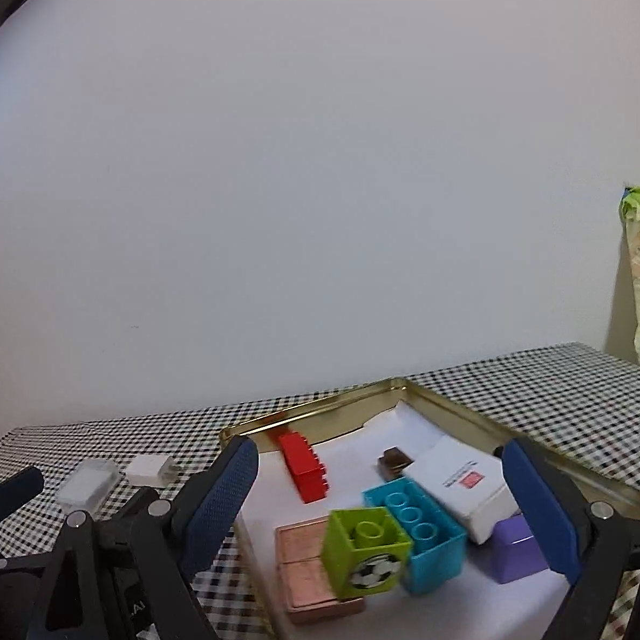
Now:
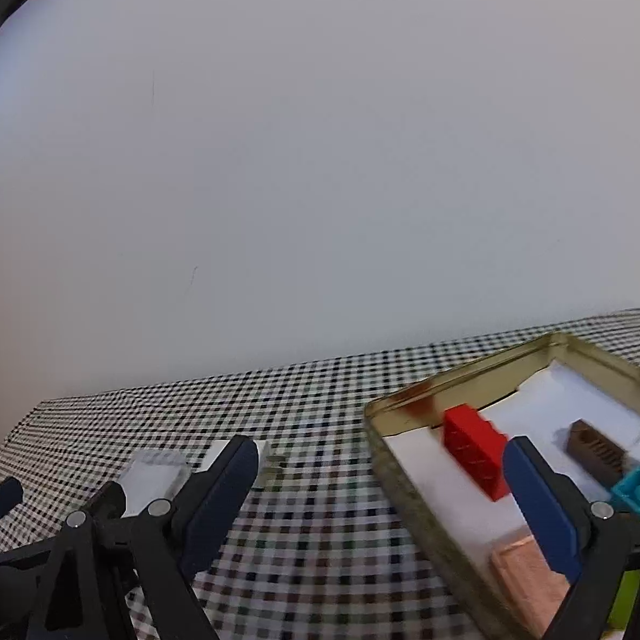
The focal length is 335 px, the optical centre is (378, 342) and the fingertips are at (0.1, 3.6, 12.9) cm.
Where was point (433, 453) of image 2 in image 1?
[275, 470]
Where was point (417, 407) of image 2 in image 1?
[275, 434]
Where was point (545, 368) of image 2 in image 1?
[392, 408]
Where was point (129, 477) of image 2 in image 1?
[71, 482]
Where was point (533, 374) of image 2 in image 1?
[381, 412]
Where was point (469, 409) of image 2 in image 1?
[299, 436]
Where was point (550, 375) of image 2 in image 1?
[395, 413]
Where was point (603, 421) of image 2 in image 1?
[416, 448]
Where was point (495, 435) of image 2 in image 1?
[310, 455]
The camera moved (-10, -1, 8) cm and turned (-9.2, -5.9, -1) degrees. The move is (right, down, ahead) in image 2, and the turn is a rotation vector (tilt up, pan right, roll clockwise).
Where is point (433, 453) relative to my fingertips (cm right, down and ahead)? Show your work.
Match in image 1: (275, 470)
Lens distortion: too large to triangulate
Estimated depth ≈ 22.0 cm
Right of the camera ≈ 3.8 cm
Down from the camera ≈ 7.6 cm
Offset = (right, down, depth) - fingertips = (3.8, 7.6, 22.0) - (0.1, 3.6, 12.9) = (3.7, 4.0, 9.1) cm
Between the fingers? no
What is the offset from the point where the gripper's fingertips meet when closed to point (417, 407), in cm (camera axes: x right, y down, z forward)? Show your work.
Match in image 1: (275, 434)
Lens distortion: too large to triangulate
Estimated depth ≈ 23.4 cm
Right of the camera = (x - centre x) × depth / focal length = (417 - 378) × 23.4 / 335 = 2.7 cm
Down from the camera = (y - centre y) × depth / focal length = (407 - 342) × 23.4 / 335 = 4.5 cm
Offset = (right, down, depth) - fingertips = (2.7, 4.5, 23.4) - (0.1, 3.6, 12.9) = (2.6, 0.9, 10.5) cm
Between the fingers? no
